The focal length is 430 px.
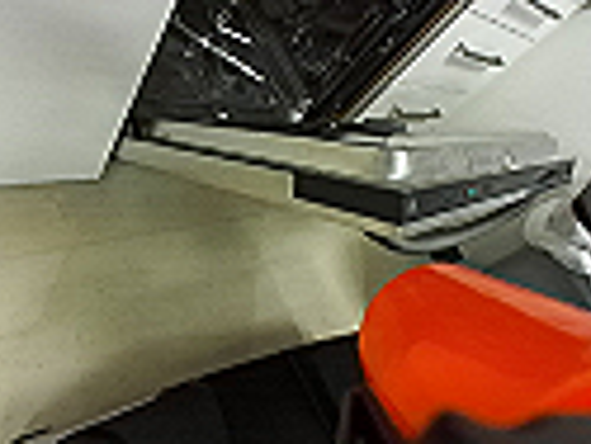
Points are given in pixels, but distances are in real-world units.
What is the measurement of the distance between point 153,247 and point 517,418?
0.98 m

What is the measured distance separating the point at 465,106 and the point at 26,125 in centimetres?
126.1

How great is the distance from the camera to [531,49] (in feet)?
4.14

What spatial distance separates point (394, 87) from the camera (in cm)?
109.6

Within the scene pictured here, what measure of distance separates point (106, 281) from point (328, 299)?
0.59m

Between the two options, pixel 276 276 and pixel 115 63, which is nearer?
pixel 115 63

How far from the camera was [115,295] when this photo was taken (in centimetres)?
90.6

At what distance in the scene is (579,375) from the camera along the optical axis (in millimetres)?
89

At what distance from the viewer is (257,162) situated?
0.54 m

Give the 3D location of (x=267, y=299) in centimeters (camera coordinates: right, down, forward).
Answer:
(-7.2, 20.0, 110.0)

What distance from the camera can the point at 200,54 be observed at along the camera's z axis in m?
1.16

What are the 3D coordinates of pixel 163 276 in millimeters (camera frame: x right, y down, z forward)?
(-299, 123, 979)

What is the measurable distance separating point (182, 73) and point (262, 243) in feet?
1.61

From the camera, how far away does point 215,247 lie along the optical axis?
1089 millimetres

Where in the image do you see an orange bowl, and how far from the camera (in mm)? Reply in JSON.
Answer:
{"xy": [531, 356], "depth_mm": 99}

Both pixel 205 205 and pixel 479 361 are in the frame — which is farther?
pixel 205 205

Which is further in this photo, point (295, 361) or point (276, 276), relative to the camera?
point (276, 276)

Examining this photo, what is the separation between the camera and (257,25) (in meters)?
1.29

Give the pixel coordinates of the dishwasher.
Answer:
(356,125)
